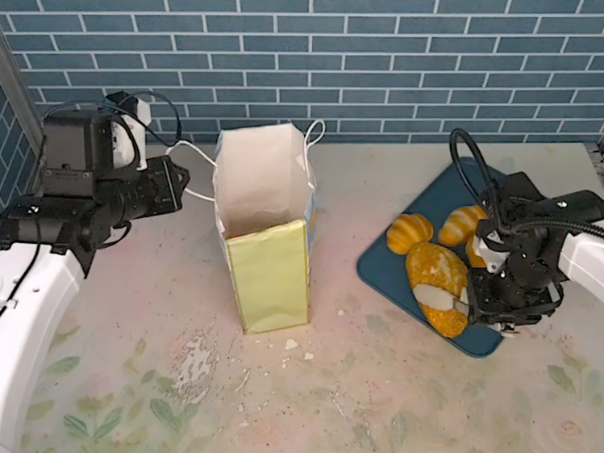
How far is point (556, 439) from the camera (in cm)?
86.3
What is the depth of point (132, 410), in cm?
89.1
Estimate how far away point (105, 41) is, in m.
1.101
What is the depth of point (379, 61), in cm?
112.7
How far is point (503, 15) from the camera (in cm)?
105.3
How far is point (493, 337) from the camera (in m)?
0.961
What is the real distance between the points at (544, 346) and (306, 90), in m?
0.637
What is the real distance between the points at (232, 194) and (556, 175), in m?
0.675
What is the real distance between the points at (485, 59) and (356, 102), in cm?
26.0
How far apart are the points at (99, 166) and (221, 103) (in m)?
0.632
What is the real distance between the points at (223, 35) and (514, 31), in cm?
53.2
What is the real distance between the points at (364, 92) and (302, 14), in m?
0.217
